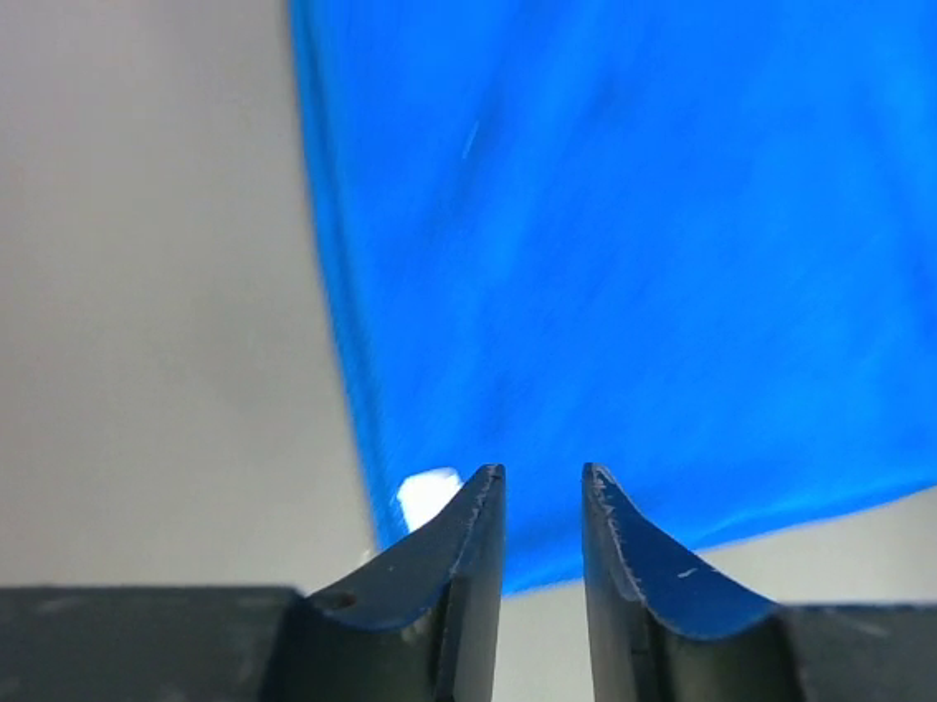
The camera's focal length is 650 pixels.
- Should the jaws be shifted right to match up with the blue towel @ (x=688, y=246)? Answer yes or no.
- Yes.
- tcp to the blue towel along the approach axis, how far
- 11.6 cm.
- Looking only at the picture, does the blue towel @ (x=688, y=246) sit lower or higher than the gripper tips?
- Higher.
